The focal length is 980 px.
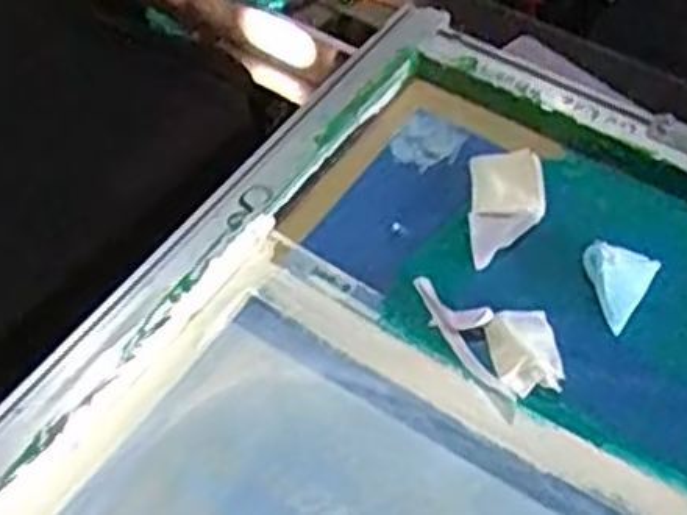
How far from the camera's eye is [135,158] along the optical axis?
99.5cm

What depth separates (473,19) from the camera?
0.97 m

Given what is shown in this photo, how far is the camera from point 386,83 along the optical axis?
0.79 metres

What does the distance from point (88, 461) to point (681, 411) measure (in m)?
0.37

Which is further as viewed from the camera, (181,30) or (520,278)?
(181,30)

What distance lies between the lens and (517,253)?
702mm

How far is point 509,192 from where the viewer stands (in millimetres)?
728

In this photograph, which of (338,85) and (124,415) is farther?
(338,85)

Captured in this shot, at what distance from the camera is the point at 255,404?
2.002ft

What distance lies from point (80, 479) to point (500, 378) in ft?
0.88

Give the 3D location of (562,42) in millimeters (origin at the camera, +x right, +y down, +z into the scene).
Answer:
(213, -208, 957)

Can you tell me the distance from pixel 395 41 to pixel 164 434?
39.1 centimetres

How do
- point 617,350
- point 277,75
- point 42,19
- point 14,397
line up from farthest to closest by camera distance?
point 42,19 → point 277,75 → point 617,350 → point 14,397

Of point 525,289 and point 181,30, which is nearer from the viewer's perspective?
point 525,289

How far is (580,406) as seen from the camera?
0.62m

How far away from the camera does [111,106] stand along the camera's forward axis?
102.3 centimetres

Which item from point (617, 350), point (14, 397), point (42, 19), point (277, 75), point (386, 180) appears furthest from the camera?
point (42, 19)

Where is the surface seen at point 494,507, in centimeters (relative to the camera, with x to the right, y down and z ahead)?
(8.8, 14.7, 57.6)

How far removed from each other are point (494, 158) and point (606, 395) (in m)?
0.21

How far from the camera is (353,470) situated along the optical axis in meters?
0.59

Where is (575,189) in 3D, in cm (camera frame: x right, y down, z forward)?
(17.2, -5.0, 73.3)

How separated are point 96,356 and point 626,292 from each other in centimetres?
35.6

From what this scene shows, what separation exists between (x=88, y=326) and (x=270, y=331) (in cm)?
12.0
